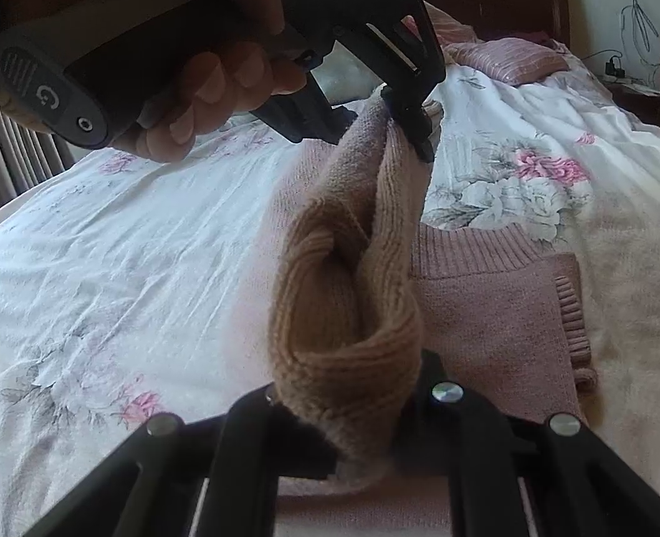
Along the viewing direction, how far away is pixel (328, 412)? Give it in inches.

Approximately 2.9 inches.

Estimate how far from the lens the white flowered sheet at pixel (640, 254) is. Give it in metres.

Its depth is about 0.284 metres.

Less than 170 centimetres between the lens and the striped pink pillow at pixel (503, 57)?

yes

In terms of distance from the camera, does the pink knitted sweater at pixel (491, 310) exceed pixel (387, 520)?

yes

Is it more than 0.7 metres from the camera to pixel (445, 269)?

no

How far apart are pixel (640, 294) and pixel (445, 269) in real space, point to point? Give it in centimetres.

It's about 18.5 centimetres.

